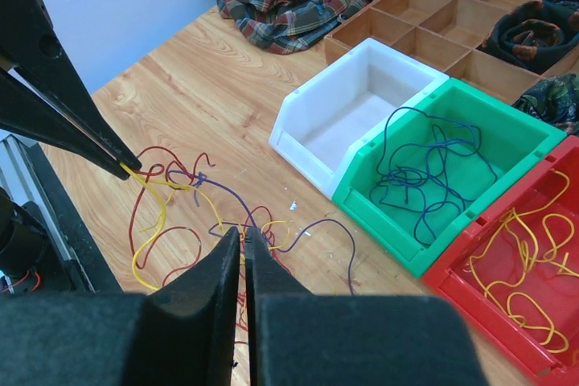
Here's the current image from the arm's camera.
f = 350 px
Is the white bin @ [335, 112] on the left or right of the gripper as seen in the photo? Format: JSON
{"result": "right"}
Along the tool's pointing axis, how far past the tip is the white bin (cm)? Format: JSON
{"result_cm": 31.5}
